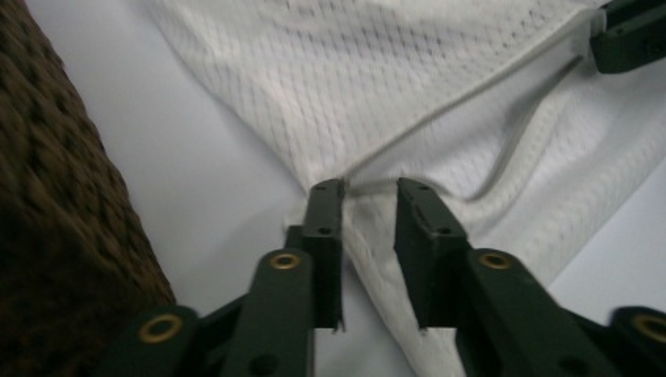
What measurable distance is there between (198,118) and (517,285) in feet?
0.49

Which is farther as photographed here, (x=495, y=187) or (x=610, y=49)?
(x=610, y=49)

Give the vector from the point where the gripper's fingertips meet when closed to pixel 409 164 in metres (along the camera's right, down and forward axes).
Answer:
(0.021, -0.016, 0.027)

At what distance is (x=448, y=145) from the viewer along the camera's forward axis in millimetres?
151

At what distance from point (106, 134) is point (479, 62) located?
187 millimetres

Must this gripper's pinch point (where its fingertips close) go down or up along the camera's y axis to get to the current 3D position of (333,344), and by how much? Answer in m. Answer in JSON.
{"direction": "down", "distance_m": 0.044}

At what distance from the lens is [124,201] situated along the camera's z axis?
0.376 feet

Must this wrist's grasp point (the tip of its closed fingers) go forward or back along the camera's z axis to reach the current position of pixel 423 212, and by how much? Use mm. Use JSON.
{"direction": "back", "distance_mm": 29}

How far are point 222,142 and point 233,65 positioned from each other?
0.04m

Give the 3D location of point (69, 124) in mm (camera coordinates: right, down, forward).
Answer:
(-85, -20, 109)

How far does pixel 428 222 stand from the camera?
79 mm

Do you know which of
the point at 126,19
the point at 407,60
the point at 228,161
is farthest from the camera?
the point at 126,19

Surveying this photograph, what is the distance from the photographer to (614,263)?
0.429 ft

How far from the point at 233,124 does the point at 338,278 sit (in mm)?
109

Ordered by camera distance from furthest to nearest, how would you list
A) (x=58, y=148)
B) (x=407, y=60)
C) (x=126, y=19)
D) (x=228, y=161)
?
(x=126, y=19), (x=407, y=60), (x=228, y=161), (x=58, y=148)

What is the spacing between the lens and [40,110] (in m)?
0.09

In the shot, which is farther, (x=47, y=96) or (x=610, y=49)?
(x=610, y=49)

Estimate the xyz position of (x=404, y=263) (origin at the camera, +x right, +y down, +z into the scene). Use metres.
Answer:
(0.019, 0.020, 0.089)

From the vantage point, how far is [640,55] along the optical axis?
16.0 centimetres

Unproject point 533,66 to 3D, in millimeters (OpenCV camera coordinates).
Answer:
(107, -64, 179)

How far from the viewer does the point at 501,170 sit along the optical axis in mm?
138

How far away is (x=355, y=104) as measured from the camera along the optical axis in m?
0.16

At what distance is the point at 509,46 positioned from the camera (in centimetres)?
18.3

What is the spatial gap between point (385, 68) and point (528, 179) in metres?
0.09

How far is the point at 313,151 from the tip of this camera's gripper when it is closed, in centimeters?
4.1

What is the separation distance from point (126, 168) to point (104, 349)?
3.56 inches
